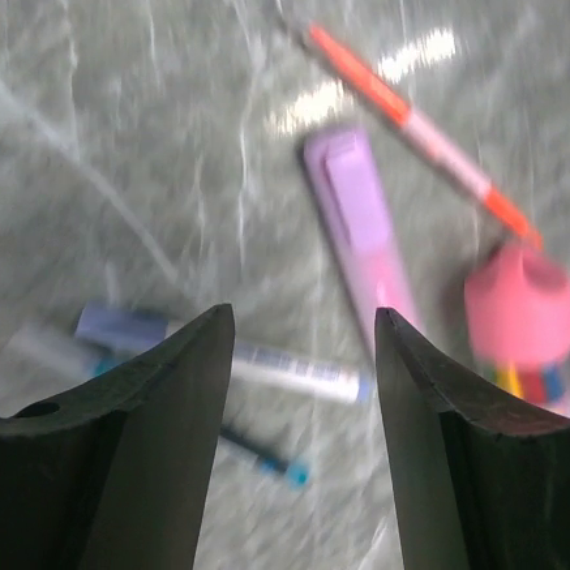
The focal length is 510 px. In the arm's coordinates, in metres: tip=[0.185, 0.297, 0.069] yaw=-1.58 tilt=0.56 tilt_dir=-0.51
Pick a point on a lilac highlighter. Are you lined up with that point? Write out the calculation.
Lilac highlighter: at (342, 171)
Spot straight below the gripper: (264, 249)
Gap right in the picture ≈ 0.026 m
Gap up in the picture ≈ 0.032 m
Picture right, in the arm's axes = (cos(yaw), sin(yaw)) = (cos(-1.58), sin(-1.58)) = (-0.009, -1.000)
Picture up, in the arm's axes = (-sin(yaw), cos(yaw)) = (1.000, -0.009)
Move = gap right · picture right + gap up · picture up = 0.026 · (-0.009, -1.000) + 0.032 · (1.000, -0.009) = (0.032, -0.026) m
New position = tip + move = (0.185, 0.297) + (0.032, -0.026) = (0.217, 0.271) m
Length of the move = √(0.032² + (-0.026)²) = 0.041 m
Lined up (within 0.02 m)? 0.041 ≥ 0.02, so no
